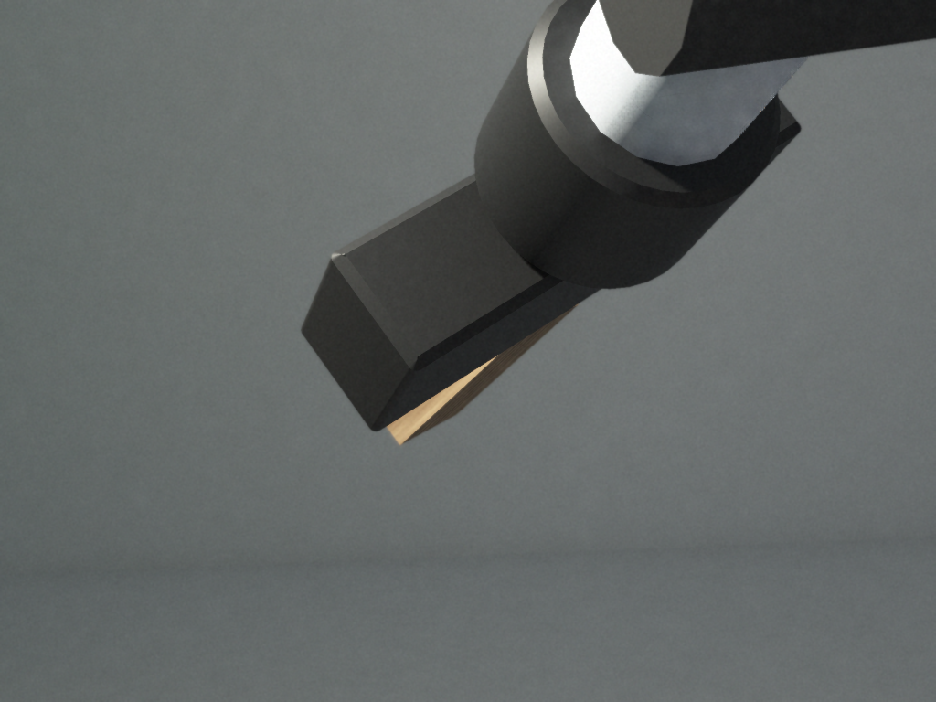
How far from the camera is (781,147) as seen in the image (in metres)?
0.449

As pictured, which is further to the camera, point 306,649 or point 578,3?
point 306,649

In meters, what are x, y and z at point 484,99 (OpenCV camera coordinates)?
(0.036, -0.543, 3.049)

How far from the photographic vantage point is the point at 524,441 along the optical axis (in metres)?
3.248

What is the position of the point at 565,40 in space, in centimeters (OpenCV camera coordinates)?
(2.5, -7.9, 35.9)

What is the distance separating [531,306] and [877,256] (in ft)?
9.000

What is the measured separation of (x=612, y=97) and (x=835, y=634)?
2.594m

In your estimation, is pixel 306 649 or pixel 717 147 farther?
pixel 306 649

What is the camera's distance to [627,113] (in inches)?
13.44

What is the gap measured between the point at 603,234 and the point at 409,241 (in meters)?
0.056

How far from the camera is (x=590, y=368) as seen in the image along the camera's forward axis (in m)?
3.176

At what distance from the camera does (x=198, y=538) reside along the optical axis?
11.323ft

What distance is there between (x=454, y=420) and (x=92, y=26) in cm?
120.0

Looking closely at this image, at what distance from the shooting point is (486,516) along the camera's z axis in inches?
130.47

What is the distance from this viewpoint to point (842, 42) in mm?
298

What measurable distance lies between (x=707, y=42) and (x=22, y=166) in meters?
3.189

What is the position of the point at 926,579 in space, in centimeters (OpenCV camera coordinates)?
(95.8, 47.7, 295.6)

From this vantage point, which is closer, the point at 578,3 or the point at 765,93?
the point at 765,93

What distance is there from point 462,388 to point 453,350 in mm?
129

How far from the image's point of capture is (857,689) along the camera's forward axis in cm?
255.7

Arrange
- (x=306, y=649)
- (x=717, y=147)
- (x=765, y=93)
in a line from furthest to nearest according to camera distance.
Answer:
(x=306, y=649) > (x=717, y=147) > (x=765, y=93)

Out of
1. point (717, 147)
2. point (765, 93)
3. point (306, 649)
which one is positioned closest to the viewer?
point (765, 93)

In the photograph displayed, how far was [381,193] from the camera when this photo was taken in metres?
3.143
